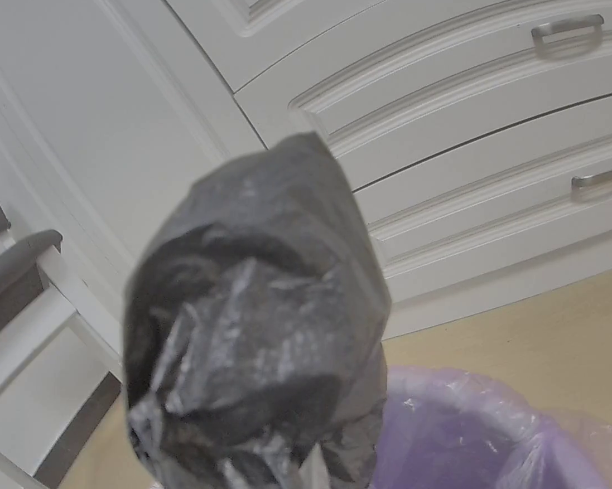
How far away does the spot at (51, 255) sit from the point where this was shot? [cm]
23.8
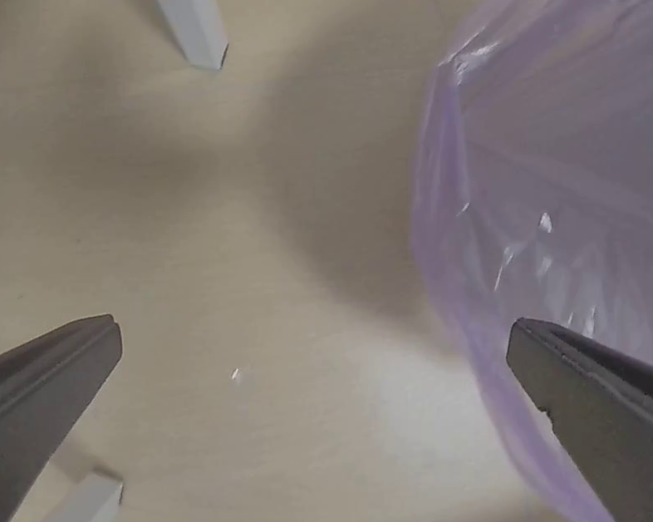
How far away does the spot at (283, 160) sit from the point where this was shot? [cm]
29.9
